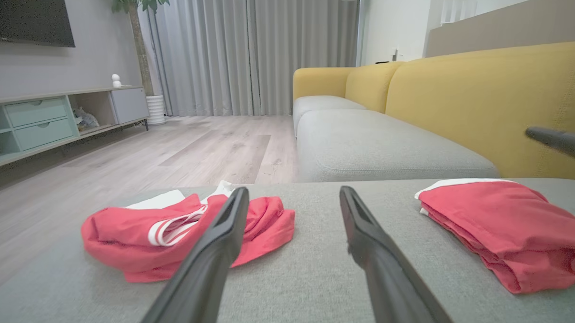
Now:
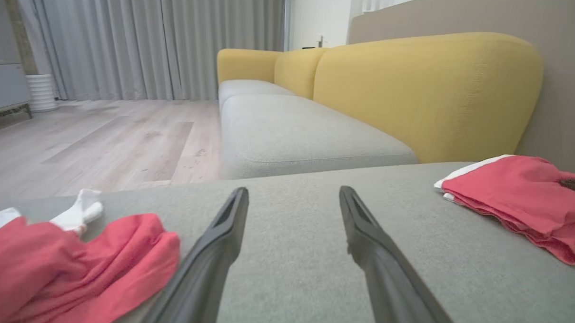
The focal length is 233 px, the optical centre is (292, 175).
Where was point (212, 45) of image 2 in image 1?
[289, 65]
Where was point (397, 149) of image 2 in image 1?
[475, 163]
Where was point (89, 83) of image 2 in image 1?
[189, 102]
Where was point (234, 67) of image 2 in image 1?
[309, 85]
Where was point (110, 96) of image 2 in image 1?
[204, 112]
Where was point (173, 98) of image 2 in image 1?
[253, 114]
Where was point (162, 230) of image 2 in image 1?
[282, 208]
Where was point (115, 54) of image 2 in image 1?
[210, 78]
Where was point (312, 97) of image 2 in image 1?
[384, 111]
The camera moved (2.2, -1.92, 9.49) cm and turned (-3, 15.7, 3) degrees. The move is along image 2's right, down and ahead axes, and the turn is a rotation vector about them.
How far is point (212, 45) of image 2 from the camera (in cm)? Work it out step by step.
Same point in image 1: (289, 65)
Lens distortion: small
Corrected for the turn = (289, 65) rotated by (3, -15.7, -3) degrees = (216, 46)
Disparity in x = 216 - 212 = 4 px, too small to triangulate
Estimated depth ≈ 311.4 cm
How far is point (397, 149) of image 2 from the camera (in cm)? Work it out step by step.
Same point in image 1: (475, 163)
Lens distortion: small
Corrected for the turn = (475, 163) rotated by (3, -15.7, -3) degrees = (388, 147)
Disparity in x = 388 - 397 = -9 px, too small to triangulate
Estimated depth ≈ 69.0 cm
